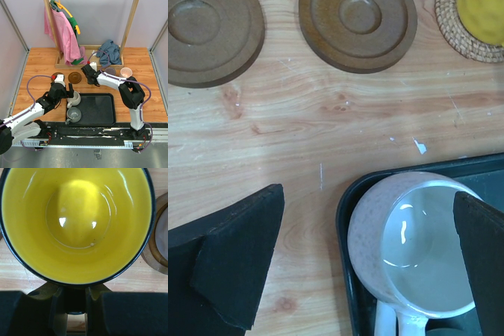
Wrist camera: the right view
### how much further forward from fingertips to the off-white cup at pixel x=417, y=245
0.022 m

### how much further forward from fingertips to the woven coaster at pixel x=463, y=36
0.198 m

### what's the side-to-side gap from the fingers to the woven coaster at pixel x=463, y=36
Right: 0.090 m

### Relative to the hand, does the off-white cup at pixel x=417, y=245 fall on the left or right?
Right

